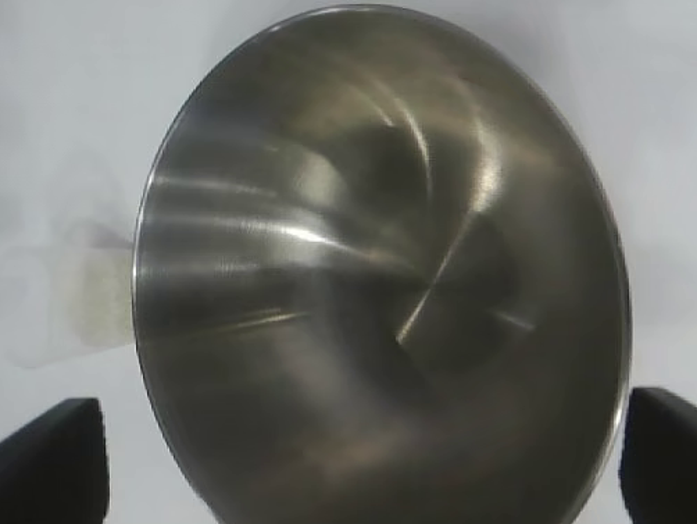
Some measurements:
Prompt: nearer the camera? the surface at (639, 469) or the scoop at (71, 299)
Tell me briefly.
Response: The surface at (639, 469) is in front.

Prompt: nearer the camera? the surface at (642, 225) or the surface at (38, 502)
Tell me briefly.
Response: The surface at (38, 502) is in front.

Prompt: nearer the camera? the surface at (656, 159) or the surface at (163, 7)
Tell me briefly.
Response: The surface at (656, 159) is in front.

